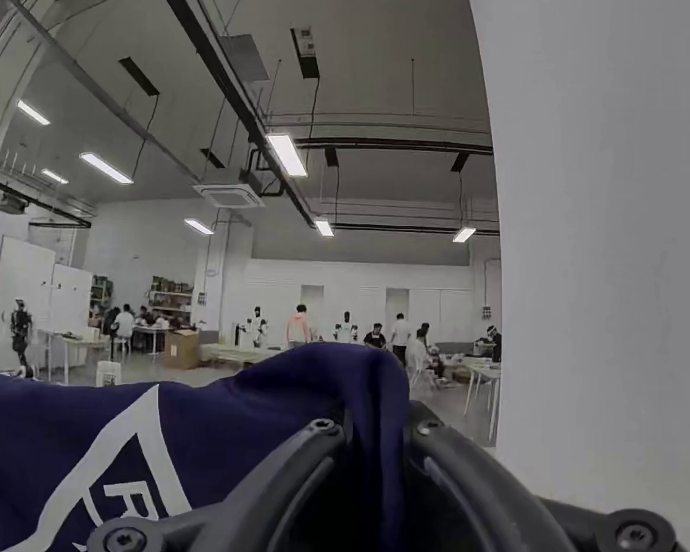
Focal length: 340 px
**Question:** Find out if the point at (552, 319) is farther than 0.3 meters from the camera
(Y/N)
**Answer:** Y

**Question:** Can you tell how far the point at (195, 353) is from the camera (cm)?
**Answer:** That's 725.8 centimeters.

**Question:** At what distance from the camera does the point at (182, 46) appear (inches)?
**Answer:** Depth: 167.3 inches.

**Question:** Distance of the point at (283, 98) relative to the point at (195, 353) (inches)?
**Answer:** ~229.3 inches

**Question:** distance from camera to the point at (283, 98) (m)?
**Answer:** Close to 5.791 meters.

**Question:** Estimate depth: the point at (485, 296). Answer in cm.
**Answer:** It's about 832.9 centimeters away.

